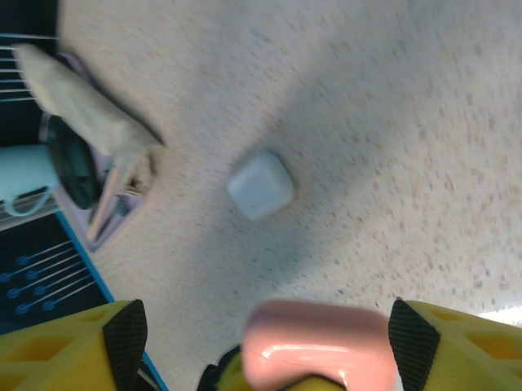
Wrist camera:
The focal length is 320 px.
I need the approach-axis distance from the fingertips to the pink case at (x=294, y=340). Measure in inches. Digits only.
0.4
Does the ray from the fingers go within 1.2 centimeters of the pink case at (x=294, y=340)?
no
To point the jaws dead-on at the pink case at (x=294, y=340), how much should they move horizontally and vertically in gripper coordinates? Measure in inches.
0.4 to the right; 0.9 down
